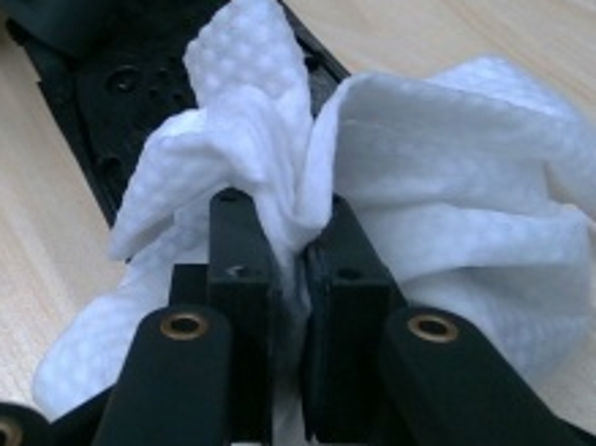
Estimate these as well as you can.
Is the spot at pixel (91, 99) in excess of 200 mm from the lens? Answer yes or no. no
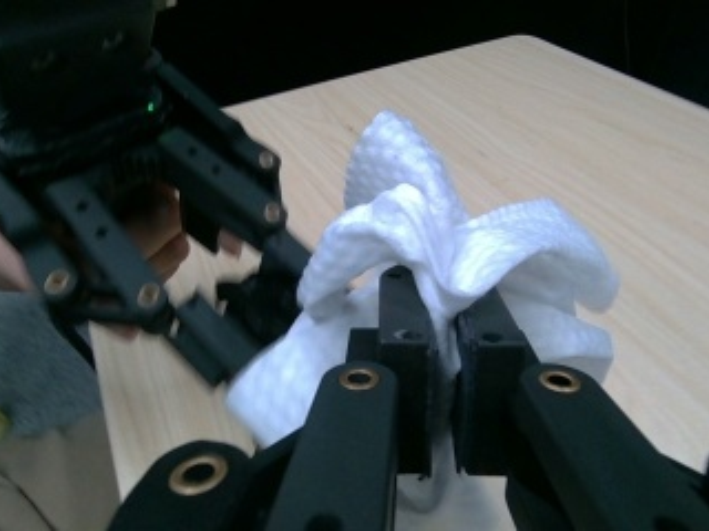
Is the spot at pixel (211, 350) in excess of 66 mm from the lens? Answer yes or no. yes
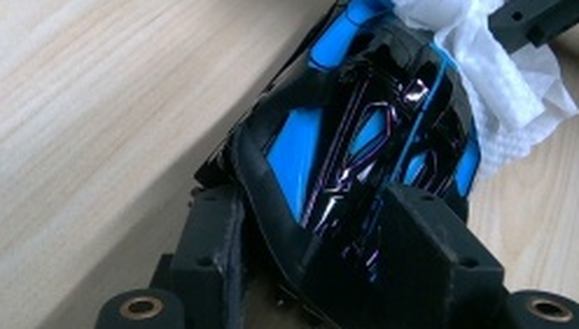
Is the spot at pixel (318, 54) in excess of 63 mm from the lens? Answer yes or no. yes
